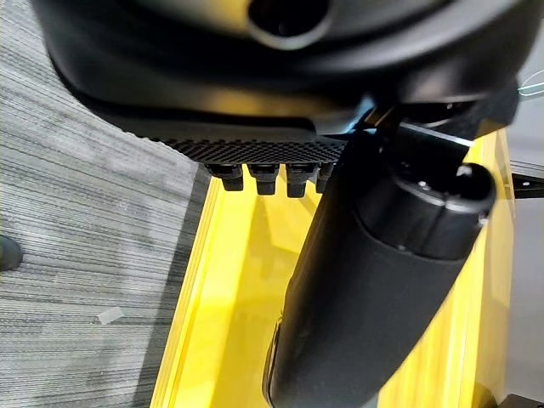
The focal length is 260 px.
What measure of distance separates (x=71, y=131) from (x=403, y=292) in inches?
25.38

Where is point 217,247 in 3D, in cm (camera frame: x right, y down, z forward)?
(-12.6, 5.8, 49.0)

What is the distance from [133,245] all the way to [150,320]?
182 mm

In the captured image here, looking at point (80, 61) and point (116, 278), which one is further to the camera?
point (116, 278)

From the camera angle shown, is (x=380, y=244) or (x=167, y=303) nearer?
(x=380, y=244)

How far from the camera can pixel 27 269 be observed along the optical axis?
0.462m

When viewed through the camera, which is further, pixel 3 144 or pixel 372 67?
pixel 3 144

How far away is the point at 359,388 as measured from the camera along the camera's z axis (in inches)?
3.50

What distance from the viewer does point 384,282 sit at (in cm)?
6.8

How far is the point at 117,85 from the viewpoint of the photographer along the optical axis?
0.165 feet

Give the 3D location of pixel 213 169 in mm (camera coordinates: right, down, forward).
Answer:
(-46, -32, 170)

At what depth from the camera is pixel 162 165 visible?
60.9 cm

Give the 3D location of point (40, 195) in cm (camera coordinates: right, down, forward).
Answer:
(-44.7, -4.2, 47.1)

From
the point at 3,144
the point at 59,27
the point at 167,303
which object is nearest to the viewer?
the point at 59,27

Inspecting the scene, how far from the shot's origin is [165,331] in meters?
0.628

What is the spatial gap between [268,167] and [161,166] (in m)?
0.542

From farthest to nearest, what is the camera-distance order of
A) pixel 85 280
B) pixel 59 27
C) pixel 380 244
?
pixel 85 280 → pixel 380 244 → pixel 59 27

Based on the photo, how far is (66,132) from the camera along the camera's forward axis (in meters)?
0.493

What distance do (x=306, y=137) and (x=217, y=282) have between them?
46.3 cm

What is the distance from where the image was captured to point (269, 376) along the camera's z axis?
0.114 m

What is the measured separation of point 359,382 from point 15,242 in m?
0.616

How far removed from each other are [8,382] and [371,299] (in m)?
0.691

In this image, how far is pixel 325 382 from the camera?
0.091m
